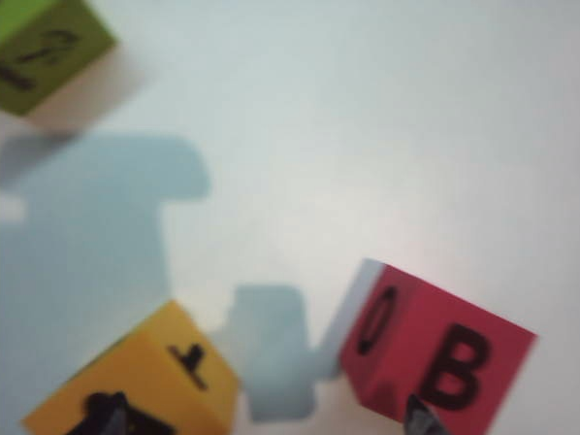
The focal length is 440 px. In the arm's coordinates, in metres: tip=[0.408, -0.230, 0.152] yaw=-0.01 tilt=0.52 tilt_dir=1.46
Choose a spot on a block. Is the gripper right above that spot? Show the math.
Block: pixel (179, 387)
Going straight down, the gripper lands at: (273, 319)
Error right in the picture ≈ -0.030 m
Error up in the picture ≈ -0.014 m
Picture right, in the arm's axes = (cos(yaw), sin(yaw)) = (cos(-0.01), sin(-0.01)) = (1.000, -0.010)
Picture up, in the arm's axes = (-sin(yaw), cos(yaw)) = (0.010, 1.000)
Move = error right * picture right + error up * picture up = -0.030 * (1.000, -0.010) + (-0.014) * (0.010, 1.000) = (-0.030, -0.014) m
Goal = tip + move = (0.408, -0.230) + (-0.030, -0.014) = (0.378, -0.244) m
Length of the move = sqrt((-0.030)^2 + (-0.014)^2) = 0.033 m
Lined up (within 0.02 m)? 0.033 >= 0.02, so no
